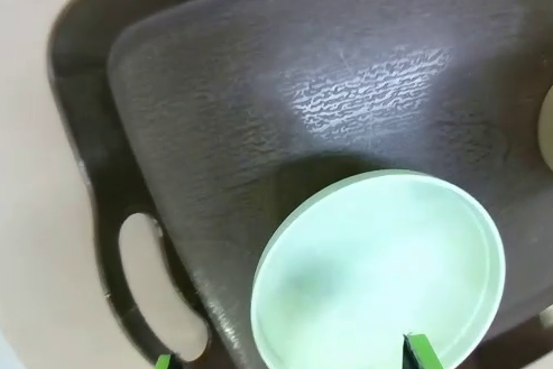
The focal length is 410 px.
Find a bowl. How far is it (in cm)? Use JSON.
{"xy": [376, 286], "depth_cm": 20.6}
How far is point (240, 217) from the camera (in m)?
0.197
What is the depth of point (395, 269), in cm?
20.5
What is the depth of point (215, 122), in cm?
18.0
